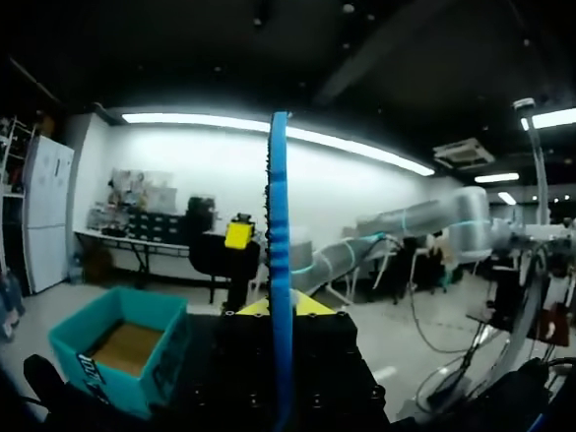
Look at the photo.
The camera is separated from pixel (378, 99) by 2.72m.
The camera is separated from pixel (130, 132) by 2.53m.
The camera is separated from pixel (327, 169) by 3.36m.
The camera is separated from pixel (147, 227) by 2.29m.
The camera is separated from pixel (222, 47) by 1.90m.
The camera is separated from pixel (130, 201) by 2.53m.
